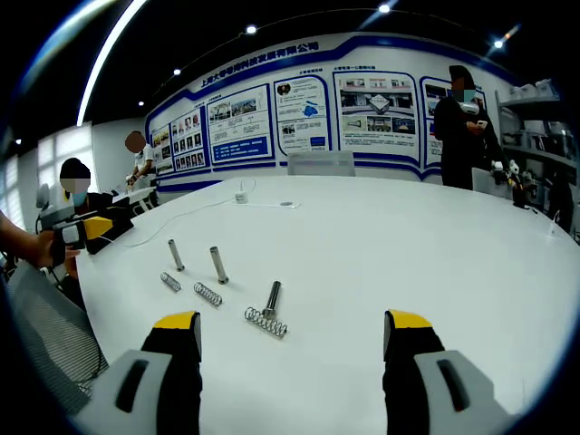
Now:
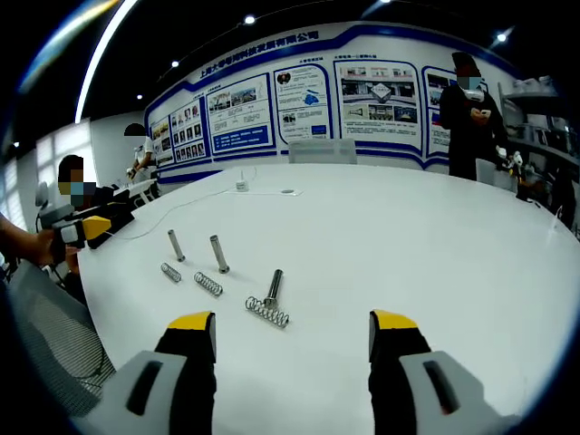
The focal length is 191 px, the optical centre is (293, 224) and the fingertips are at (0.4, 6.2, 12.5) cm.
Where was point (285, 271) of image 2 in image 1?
[283, 282]
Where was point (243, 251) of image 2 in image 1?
[243, 262]
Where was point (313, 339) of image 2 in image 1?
[310, 349]
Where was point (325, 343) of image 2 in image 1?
[323, 353]
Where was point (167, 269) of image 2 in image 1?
[166, 278]
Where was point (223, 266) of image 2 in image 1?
[222, 277]
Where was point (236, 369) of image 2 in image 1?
[234, 381]
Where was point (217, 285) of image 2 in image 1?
[217, 295]
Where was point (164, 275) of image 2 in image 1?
[163, 283]
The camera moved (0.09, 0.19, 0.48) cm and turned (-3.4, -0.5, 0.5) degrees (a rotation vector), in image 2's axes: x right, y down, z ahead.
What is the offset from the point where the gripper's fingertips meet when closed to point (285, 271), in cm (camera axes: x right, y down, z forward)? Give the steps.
Same point in image 1: (283, 282)
Lens distortion: small
With the camera's turn undone = (283, 282) rotated by (3.4, 0.5, -0.5) degrees = (285, 270)
Disparity in y = 270 - 271 = -1 px, too small to triangulate
Estimated depth ≈ 25.8 cm
Right of the camera ≈ -1.1 cm
Down from the camera ≈ 6.5 cm
Offset = (right, down, depth) - fingertips = (-1.1, 6.5, 25.8) - (0.4, 6.2, 12.5) = (-1.5, 0.3, 13.3) cm
Would the fingertips close on that exact spot? no
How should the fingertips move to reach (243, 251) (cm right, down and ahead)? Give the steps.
Same point in image 1: (243, 262)
Lens distortion: small
With the camera's turn undone = (243, 262) rotated by (3.4, 0.5, -0.5) degrees = (246, 251)
Disparity in x = 246 - 243 = 3 px, too small to triangulate
Estimated depth ≈ 31.0 cm
Right of the camera ≈ -8.4 cm
Down from the camera ≈ 4.5 cm
Offset = (right, down, depth) - fingertips = (-8.4, 4.5, 31.0) - (0.4, 6.2, 12.5) = (-8.8, -1.7, 18.5) cm
Would the fingertips close on that exact spot? no
